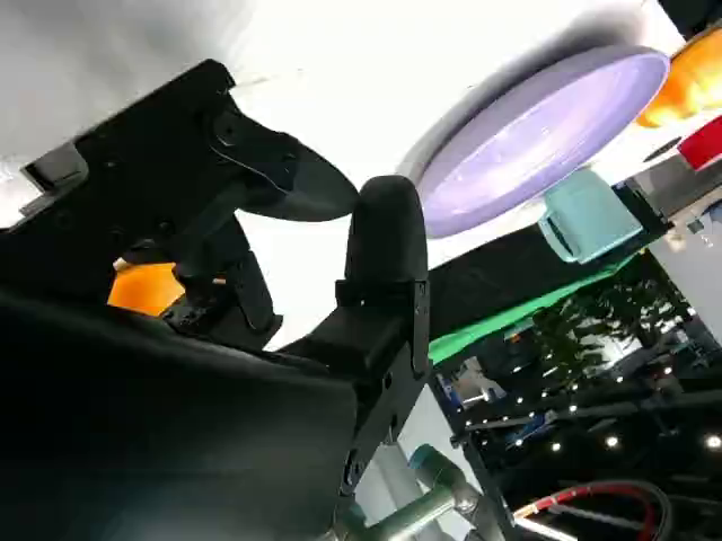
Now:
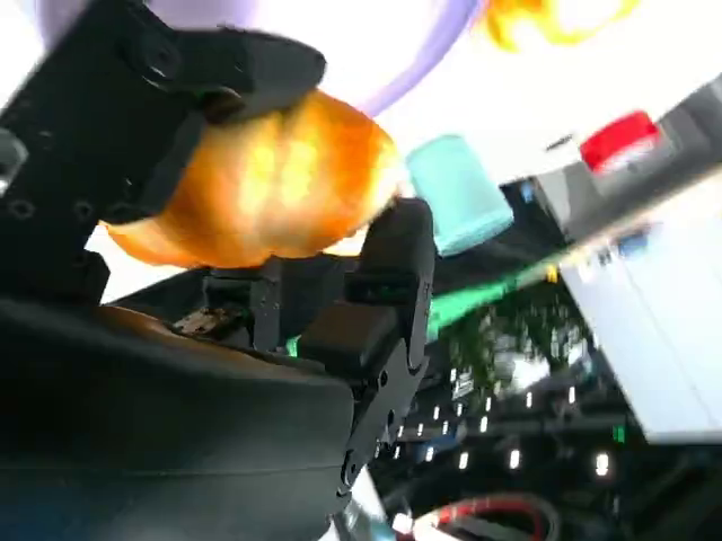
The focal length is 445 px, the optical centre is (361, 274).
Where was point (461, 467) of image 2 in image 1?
[555, 454]
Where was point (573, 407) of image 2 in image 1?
[671, 382]
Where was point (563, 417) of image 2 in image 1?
[661, 394]
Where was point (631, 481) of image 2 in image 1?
out of view
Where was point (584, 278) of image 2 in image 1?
[674, 248]
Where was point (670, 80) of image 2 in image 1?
out of view
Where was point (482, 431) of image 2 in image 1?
[572, 413]
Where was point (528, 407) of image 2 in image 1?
[620, 385]
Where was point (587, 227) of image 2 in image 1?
[678, 202]
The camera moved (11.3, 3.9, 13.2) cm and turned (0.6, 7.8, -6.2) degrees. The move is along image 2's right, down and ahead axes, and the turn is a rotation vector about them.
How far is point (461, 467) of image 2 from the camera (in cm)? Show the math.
Same point in image 1: (555, 454)
Lens distortion: small
With the camera's turn undone = (555, 454) rotated by (-0.6, -7.8, 6.2) degrees = (468, 467)
Parallax in x = 468 - 461 = 7 px, too small to triangulate
Estimated depth ≈ 459.0 cm
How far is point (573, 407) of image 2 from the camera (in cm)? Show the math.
Same point in image 1: (671, 382)
Lens distortion: small
With the camera's turn undone = (671, 382) rotated by (-0.6, -7.8, 6.2) degrees = (577, 406)
Parallax in x = 577 - 573 = 4 px, too small to triangulate
Estimated depth ≈ 407.1 cm
